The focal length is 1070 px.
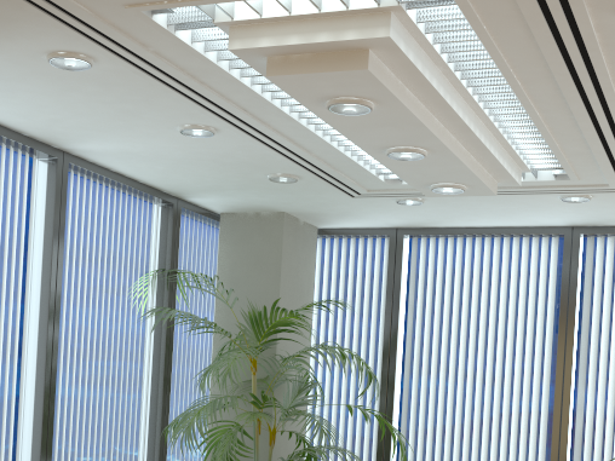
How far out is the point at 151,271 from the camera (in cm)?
856

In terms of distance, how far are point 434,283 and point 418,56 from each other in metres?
4.96

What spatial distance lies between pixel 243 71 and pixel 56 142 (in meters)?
2.06

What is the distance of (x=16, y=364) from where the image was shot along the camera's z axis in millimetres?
6887

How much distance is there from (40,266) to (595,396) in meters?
4.70

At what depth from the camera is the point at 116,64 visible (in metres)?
5.34

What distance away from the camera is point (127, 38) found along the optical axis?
491cm

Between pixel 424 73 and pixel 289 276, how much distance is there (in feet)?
14.7

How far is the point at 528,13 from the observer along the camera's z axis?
4.38 m

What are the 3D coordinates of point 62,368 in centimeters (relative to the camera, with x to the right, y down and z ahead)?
(-173, 96, 743)

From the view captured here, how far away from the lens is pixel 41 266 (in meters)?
7.13

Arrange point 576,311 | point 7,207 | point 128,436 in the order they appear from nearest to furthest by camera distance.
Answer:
point 7,207 < point 128,436 < point 576,311

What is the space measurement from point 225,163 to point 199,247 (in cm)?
213

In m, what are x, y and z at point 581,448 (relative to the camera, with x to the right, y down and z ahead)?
(2.31, 1.82, 8.89)

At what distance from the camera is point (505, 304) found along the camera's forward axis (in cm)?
927

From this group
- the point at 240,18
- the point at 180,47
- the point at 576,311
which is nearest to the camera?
the point at 240,18

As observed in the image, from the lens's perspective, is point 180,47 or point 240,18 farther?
point 180,47

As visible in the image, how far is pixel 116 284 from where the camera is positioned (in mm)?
8134

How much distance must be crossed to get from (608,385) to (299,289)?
9.00ft

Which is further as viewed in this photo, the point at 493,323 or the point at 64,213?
the point at 493,323

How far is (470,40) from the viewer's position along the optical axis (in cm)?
479

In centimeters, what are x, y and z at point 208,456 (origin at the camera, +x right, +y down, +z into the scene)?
(-85, 194, 902)

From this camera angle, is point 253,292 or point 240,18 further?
point 253,292
